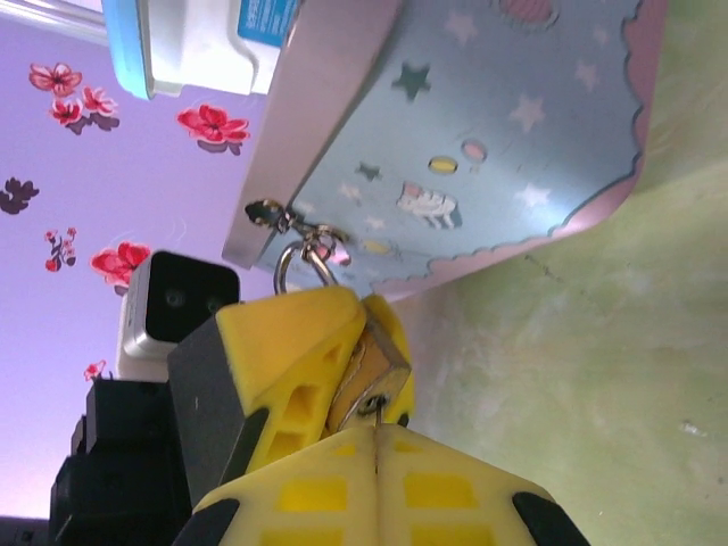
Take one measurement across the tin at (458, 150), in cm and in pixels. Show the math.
Physical span ≈ 9.4 cm
Opposite edges: (256, 150), (643, 150)
Span in pixels = 643 - 256 = 387 px
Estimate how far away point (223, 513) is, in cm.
6.1
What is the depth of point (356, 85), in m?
0.093
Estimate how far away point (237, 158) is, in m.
0.770
